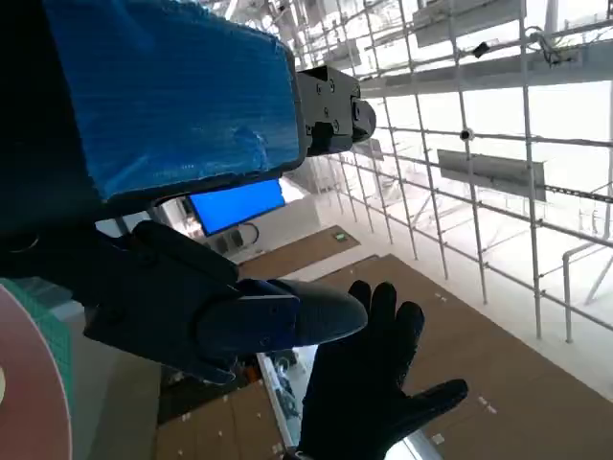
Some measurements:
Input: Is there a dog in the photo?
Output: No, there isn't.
Input: Tell me the distance from the viewpoint to the spot at (33,384).
Output: Close to 28 cm.
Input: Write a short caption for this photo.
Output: Gripper and dark gloved hand in a bright workspace
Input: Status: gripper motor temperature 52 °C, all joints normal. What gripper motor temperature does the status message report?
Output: The gripper motor temperature is reported as 52 °C.
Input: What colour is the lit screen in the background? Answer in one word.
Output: Blue
